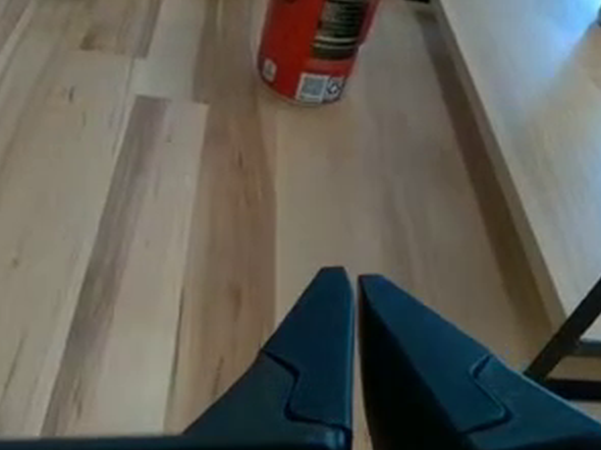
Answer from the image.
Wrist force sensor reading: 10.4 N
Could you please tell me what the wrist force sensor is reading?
10.4 N
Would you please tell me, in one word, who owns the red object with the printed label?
Unknown
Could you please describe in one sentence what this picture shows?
A dark two-fingered gripper is seen over a wood-grain surface, with a red can standing near the top of the view and a raised light wooden surface on the right.
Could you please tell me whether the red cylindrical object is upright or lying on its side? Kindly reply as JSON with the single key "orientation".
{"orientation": "upright"}
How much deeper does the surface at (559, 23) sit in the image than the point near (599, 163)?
5.0 inches.
